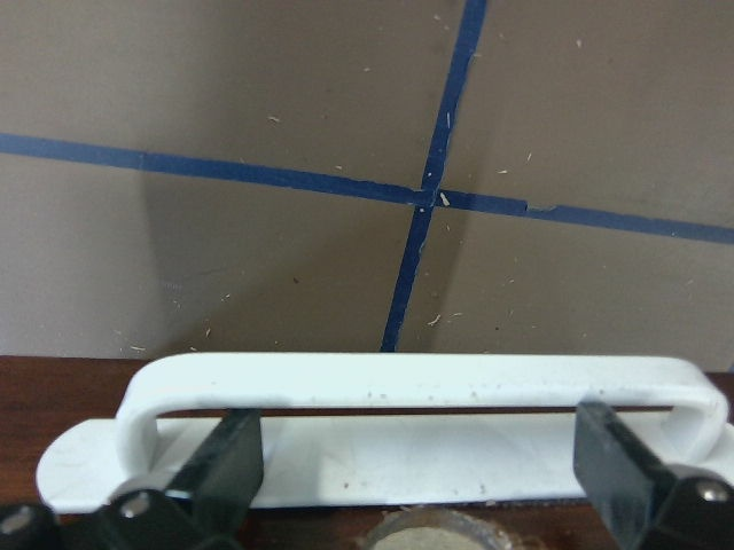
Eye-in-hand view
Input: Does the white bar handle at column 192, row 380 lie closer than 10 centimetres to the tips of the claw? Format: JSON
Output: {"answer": true}
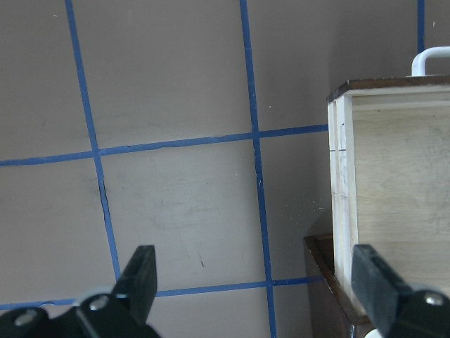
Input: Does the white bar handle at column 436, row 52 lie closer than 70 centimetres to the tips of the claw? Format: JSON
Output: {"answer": true}
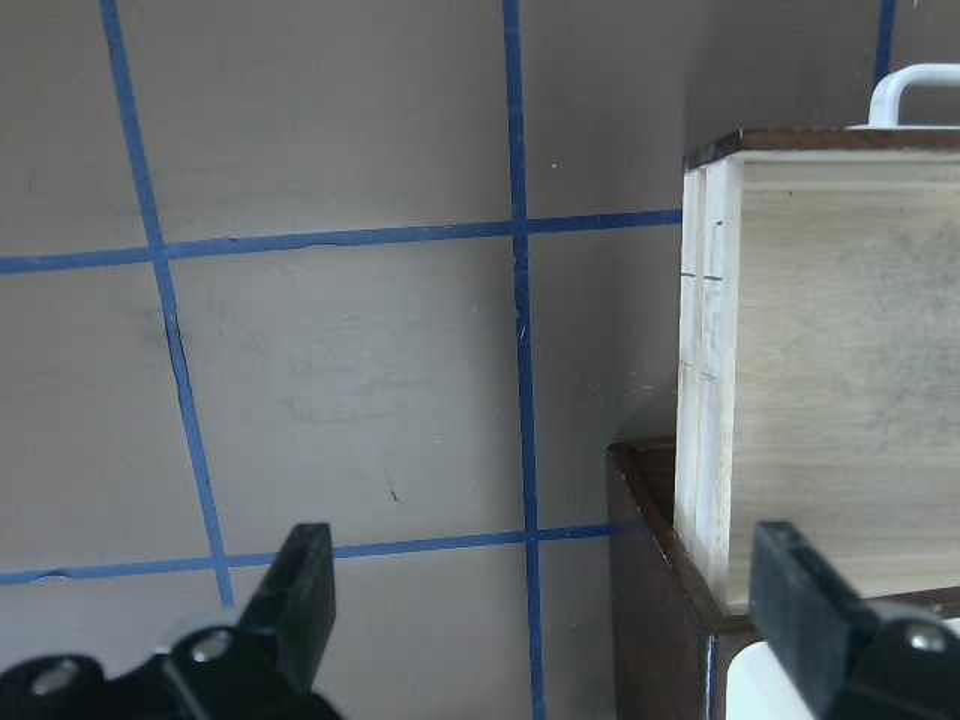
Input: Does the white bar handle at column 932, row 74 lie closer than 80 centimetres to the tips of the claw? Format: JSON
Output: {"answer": true}
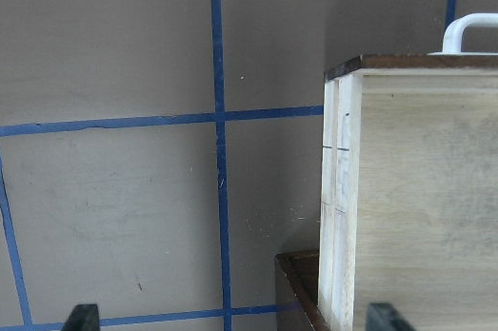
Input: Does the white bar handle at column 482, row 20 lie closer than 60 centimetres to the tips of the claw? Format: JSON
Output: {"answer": true}
